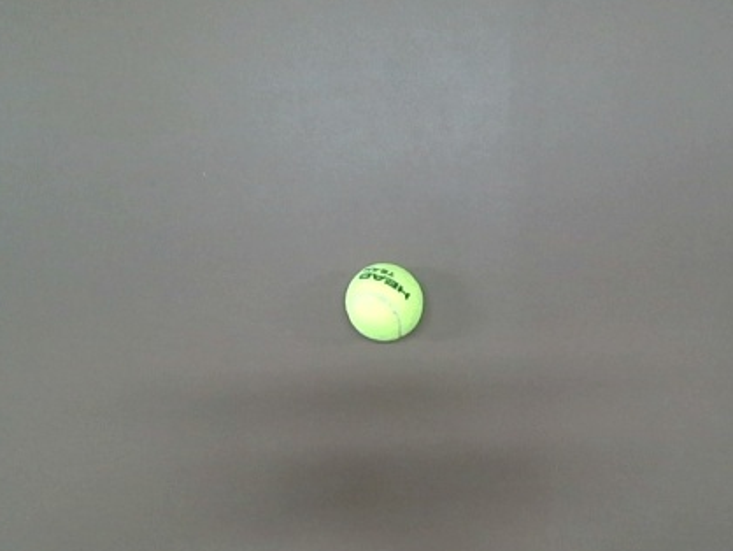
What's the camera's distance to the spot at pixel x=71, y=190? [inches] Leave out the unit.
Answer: 24.6
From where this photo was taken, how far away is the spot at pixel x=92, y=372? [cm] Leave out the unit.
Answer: 64.1
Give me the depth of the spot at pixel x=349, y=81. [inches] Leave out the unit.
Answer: 23.6
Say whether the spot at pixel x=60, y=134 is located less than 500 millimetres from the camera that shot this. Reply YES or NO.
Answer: NO
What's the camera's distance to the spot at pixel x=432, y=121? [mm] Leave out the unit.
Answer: 599
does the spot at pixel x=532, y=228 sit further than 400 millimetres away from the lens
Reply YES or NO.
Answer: YES
